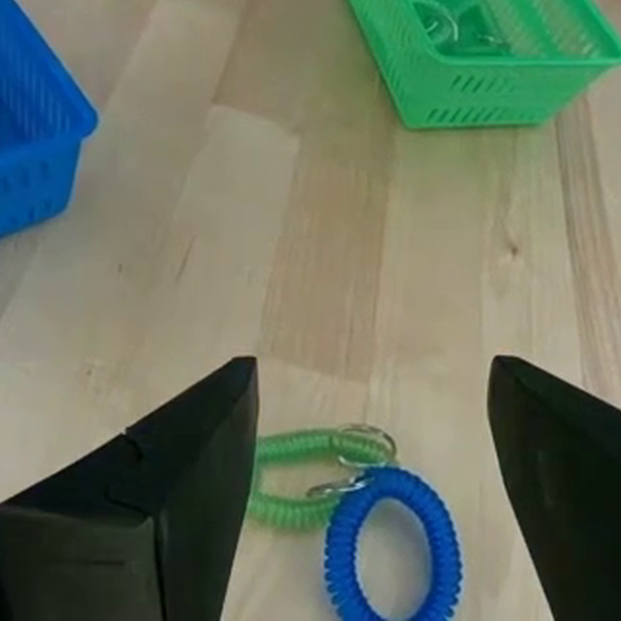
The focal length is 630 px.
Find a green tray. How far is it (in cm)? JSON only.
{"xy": [493, 39], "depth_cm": 39.4}
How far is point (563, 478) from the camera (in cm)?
7.7
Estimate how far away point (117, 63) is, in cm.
32.7
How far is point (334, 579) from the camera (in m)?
0.211
